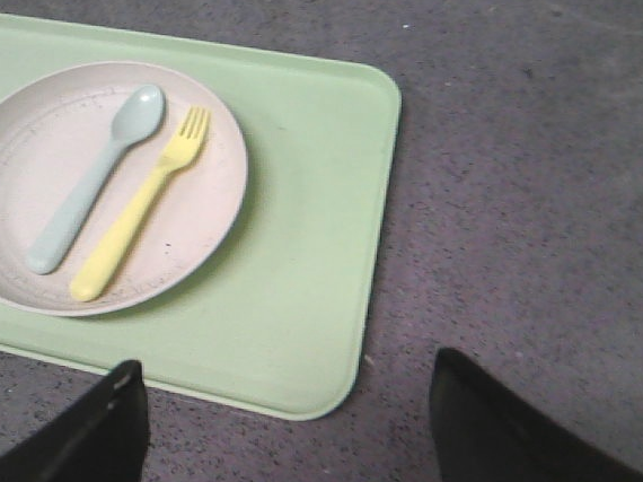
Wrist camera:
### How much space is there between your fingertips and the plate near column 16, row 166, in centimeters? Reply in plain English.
Right now, the plate near column 16, row 166 is 34.9cm from the gripper tips.

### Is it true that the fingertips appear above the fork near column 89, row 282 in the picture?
No.

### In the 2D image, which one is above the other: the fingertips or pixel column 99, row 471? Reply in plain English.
In the 2D image, the fingertips are above pixel column 99, row 471.

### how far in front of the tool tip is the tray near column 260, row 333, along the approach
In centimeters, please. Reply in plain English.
Along where the gripper points, the separation between its tips and the tray near column 260, row 333 is 19.6cm.

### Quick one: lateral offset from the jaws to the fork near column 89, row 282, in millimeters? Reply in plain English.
To line the gripper up with the fork near column 89, row 282, it needs to move 126mm to the left.

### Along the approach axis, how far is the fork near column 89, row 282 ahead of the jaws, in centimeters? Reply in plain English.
The forward distance from the fingertips along the approach axis to the fork near column 89, row 282 is 21.6cm.

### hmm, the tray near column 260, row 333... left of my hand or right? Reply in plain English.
For alignment with the tray near column 260, row 333, the direction of travel is left.

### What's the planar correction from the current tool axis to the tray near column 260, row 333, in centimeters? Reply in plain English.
In gripper coordinates, pointing the fingers straight at the tray near column 260, row 333 calls for a shift of 2.0cm to the left and 9.7cm down.

